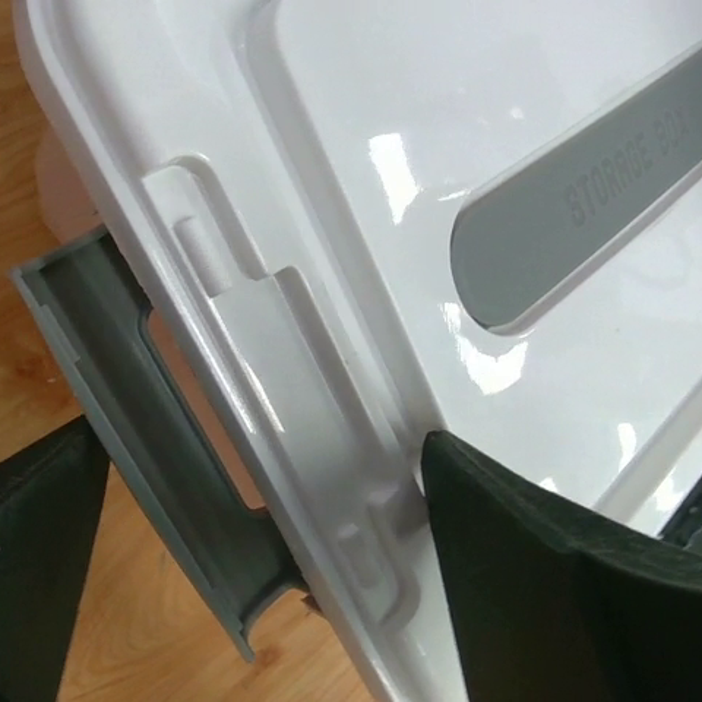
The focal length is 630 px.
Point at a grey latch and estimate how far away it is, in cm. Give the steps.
Pixel: (81, 291)
Endpoints: (57, 252), (260, 611)
Size in the image = √((260 − 57)² + (611 − 252)²) = 412 px
Actual size ≈ 8.0 cm
Distance from the camera = focal length × actual size ÷ size in the image = 630 × 8.0 ÷ 412 = 12.2 cm
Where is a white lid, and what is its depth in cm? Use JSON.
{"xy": [296, 135], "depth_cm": 12.2}
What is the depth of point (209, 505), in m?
0.124
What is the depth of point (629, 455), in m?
0.179
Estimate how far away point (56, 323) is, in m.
0.110
